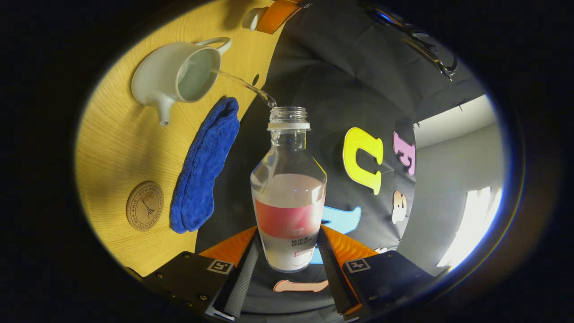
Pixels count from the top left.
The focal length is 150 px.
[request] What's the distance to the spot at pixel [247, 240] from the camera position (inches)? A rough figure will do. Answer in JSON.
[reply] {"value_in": 4}
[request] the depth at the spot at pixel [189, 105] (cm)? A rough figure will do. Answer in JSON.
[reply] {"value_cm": 17}
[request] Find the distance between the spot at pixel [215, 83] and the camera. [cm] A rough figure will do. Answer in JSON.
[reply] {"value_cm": 22}
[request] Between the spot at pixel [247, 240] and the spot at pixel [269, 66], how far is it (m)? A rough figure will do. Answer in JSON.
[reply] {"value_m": 0.71}
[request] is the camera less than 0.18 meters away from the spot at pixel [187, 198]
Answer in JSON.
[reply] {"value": false}
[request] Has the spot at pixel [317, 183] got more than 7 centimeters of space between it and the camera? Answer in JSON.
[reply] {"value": true}
